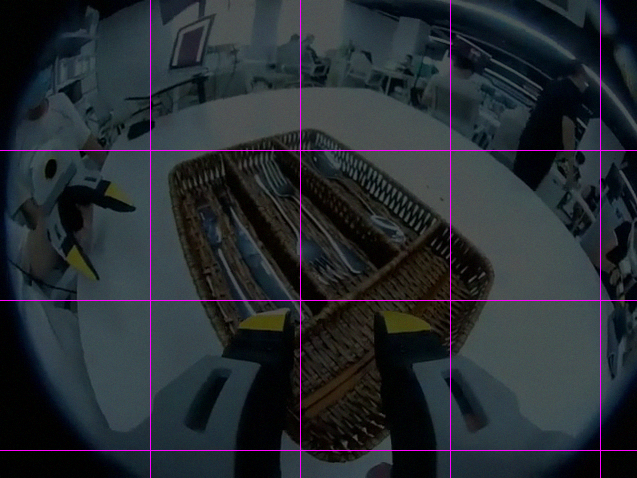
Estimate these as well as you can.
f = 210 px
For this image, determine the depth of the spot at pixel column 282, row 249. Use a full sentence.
The camera sees the spot at pixel column 282, row 249 at a depth of 0.179 metres.
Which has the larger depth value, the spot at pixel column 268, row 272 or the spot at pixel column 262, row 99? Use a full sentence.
From the camera's viewpoint, the farther of the spot at pixel column 268, row 272 and the spot at pixel column 262, row 99 is the spot at pixel column 262, row 99.
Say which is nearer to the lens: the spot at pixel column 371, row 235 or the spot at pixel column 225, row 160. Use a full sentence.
When the spot at pixel column 371, row 235 and the spot at pixel column 225, row 160 are compared by distance to the camera, the closer is the spot at pixel column 371, row 235.
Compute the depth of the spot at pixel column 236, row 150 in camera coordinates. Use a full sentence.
In camera coordinates, the spot at pixel column 236, row 150 has a depth of 0.266 metres.
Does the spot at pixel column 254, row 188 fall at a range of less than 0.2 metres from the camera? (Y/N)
N.
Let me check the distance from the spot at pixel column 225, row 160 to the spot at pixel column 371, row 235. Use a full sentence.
A string stretched from the spot at pixel column 225, row 160 to the spot at pixel column 371, row 235 would measure 0.208 metres.
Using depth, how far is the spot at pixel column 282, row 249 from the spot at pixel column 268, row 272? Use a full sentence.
As the crow flies, the spot at pixel column 282, row 249 to the spot at pixel column 268, row 272 is 0.032 metres.
